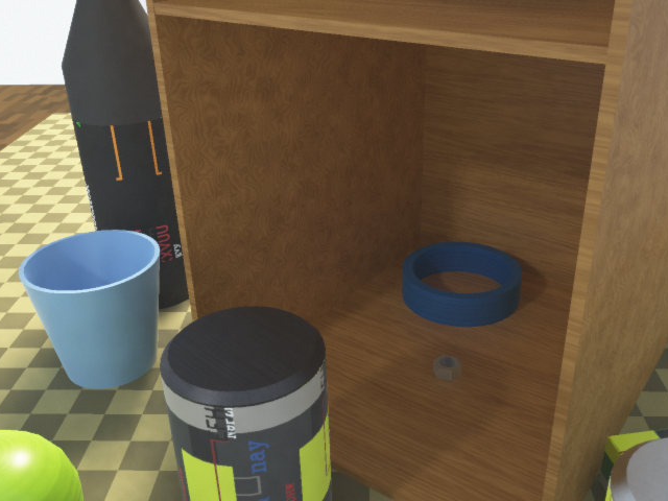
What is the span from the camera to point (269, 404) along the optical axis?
0.944 ft

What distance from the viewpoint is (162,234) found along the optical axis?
0.529m

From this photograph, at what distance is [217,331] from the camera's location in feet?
1.068

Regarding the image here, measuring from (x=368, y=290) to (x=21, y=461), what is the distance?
0.992 ft

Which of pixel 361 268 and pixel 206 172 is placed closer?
pixel 206 172

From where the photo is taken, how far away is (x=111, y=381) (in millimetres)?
465

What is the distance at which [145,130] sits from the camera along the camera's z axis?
492 millimetres

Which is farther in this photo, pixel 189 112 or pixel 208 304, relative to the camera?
pixel 208 304

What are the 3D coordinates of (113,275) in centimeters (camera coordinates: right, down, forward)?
(-15.8, 1.8, 50.3)

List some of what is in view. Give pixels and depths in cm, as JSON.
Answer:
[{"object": "nut", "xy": [447, 367], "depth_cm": 45.2}, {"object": "can", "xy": [248, 407], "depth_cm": 28.5}, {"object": "cup", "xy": [103, 317], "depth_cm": 43.4}]

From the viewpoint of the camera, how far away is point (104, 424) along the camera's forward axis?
43.6 cm

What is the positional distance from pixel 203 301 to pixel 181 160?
3.51 inches

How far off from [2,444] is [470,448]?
0.797ft

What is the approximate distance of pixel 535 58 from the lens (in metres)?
0.502

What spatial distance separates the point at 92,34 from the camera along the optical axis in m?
0.466

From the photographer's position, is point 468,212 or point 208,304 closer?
point 208,304

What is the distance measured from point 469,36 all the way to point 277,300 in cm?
27.0

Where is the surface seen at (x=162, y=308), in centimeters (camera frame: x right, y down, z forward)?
(-13.5, 4.6, 55.4)
